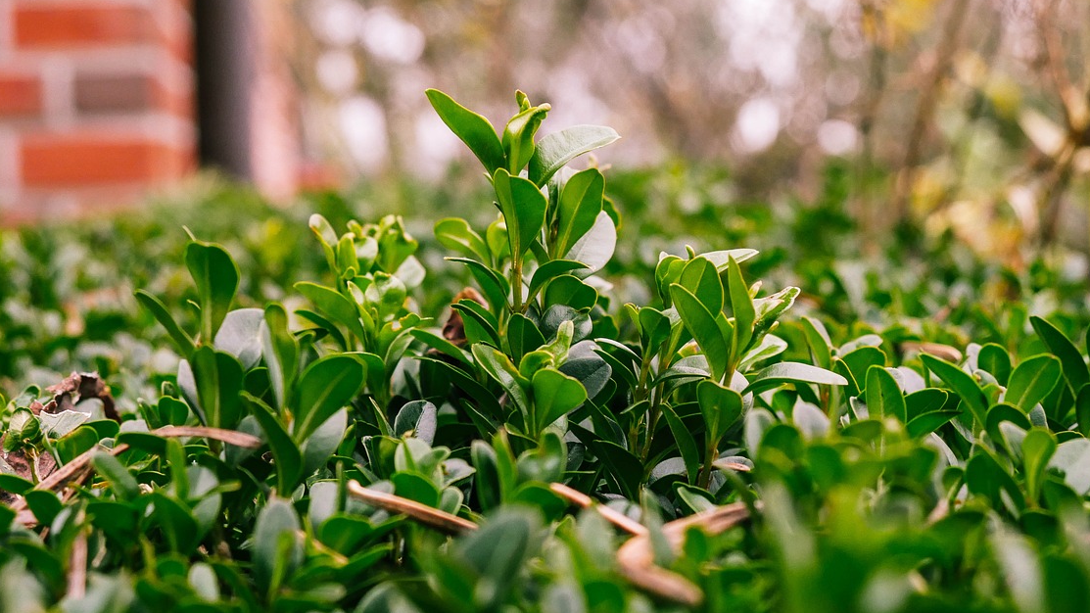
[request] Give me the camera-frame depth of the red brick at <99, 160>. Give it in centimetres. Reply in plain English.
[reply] 134.6 cm.
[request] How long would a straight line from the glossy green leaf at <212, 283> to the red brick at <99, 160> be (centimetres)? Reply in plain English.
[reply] About 110.3 cm apart.
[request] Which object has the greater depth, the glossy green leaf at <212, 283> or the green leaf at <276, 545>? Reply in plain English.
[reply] My answer is the glossy green leaf.
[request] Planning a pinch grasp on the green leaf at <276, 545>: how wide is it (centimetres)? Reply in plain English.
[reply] About 1.0 cm.
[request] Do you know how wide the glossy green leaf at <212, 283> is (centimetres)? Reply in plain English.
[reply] 1.0 cm, roughly.
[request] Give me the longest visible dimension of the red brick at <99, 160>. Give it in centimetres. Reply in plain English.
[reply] I make the red brick at <99, 160> about 16.9 cm.
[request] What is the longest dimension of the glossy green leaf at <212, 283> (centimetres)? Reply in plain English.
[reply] Estimated 2.2 cm.
